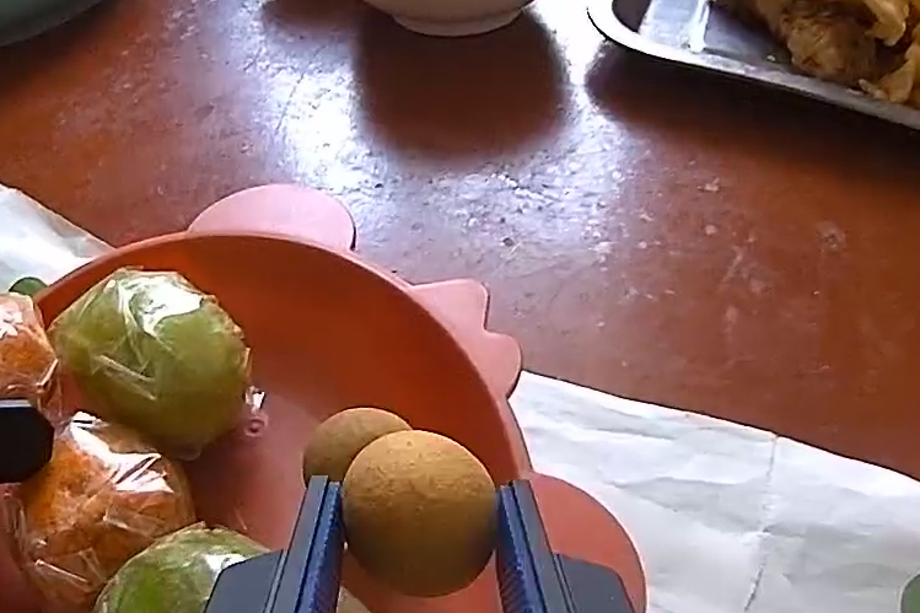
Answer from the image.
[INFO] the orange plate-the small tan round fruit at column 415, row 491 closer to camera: small tan round fruit
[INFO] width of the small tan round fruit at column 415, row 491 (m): 0.024
